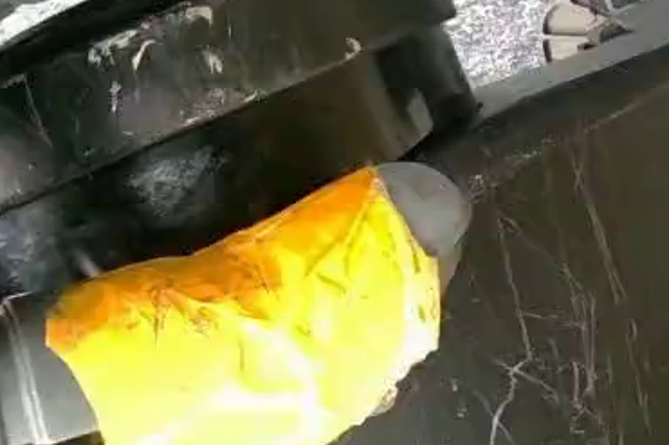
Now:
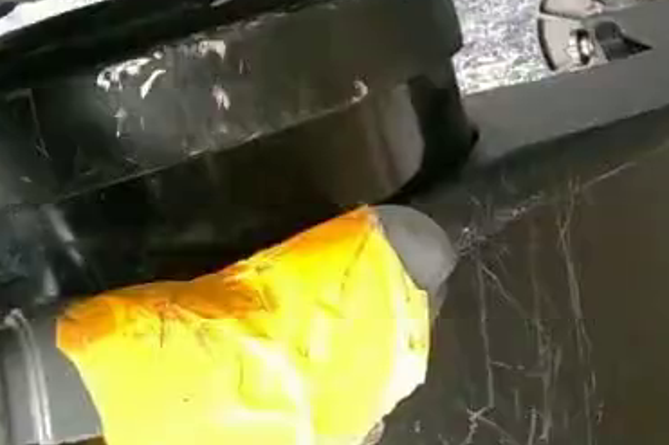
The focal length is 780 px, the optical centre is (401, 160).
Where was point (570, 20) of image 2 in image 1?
[575, 37]
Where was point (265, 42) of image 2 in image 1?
[250, 3]
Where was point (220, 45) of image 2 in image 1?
[207, 11]
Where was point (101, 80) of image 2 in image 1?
[93, 56]
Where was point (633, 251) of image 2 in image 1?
[656, 190]
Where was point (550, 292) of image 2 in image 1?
[575, 236]
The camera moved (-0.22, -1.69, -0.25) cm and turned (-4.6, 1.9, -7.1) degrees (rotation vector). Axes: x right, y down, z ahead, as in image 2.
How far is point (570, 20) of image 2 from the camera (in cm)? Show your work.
Match in image 1: (575, 37)
Lens distortion: small
Corrected for the turn = (575, 37) rotated by (4.6, -1.9, 7.1) degrees = (568, -6)
Parallax in y = -6 - 20 = -26 px
Pixels from centre = -6 - 160 = -166 px
Depth = (focal length * move down - pixels from centre * move ahead) / parallax = (780 * (-1.69) - (-166) * (-0.25)) / (-26) = (-1318.2 - 41.5) / (-26) = -1359.7 / (-26) = 52.3 cm
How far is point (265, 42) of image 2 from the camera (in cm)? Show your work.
Match in image 1: (250, 3)
Lens distortion: small
Corrected for the turn = (250, 3) rotated by (4.6, -1.9, 7.1) degrees = (245, -84)
Parallax in y = -84 - 42 = -126 px
Pixels from centre = -84 - 160 = -244 px
Depth = (focal length * move down - pixels from centre * move ahead) / parallax = (780 * (-1.69) - (-244) * (-0.25)) / (-126) = (-1318.2 - 61) / (-126) = -1379.2 / (-126) = 10.9 cm
